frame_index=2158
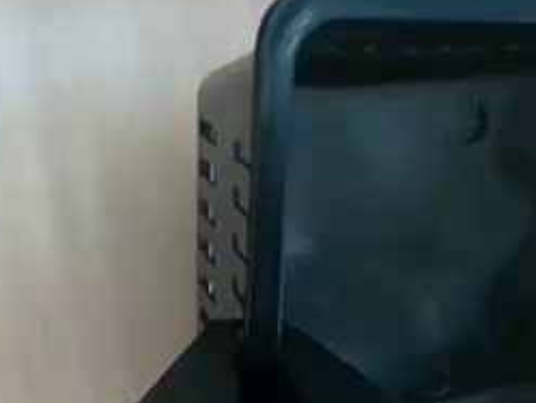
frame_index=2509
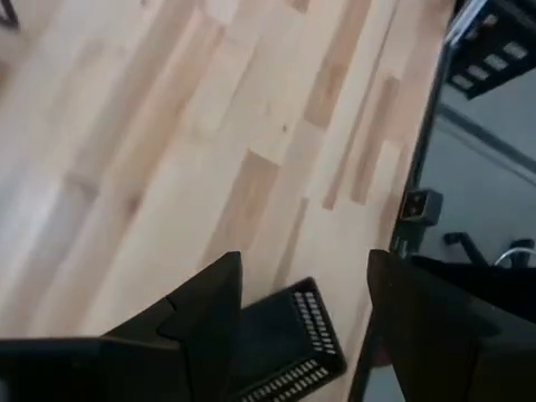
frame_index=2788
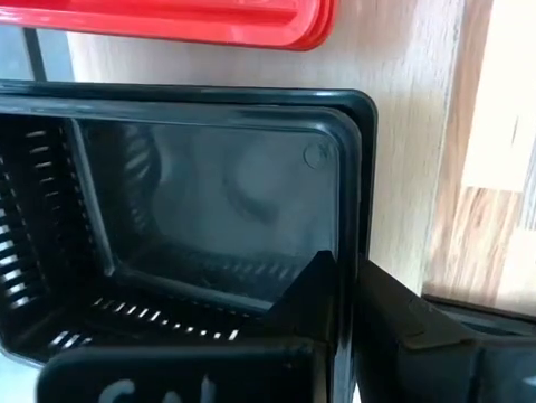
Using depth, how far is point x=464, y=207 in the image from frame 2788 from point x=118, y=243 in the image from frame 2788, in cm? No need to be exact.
The distance is about 25 centimetres.
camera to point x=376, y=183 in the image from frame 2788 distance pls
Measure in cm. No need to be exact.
Looks like 16 centimetres.
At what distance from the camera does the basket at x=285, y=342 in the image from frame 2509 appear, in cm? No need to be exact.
Roughly 43 centimetres.
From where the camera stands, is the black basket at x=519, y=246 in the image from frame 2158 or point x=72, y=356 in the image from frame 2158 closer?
Point x=72, y=356 in the image from frame 2158 is closer.
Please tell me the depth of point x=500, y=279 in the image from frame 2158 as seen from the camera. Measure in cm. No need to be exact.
Looks like 19 centimetres.
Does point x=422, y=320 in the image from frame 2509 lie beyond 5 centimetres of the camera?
yep
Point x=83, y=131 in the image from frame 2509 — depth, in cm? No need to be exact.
Point x=83, y=131 in the image from frame 2509 sits about 40 centimetres away.
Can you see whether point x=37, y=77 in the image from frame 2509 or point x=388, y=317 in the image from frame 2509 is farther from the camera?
point x=37, y=77 in the image from frame 2509
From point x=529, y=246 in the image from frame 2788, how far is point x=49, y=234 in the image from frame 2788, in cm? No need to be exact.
It's about 33 centimetres.
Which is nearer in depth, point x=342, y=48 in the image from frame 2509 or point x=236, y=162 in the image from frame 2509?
Point x=236, y=162 in the image from frame 2509, it seems.
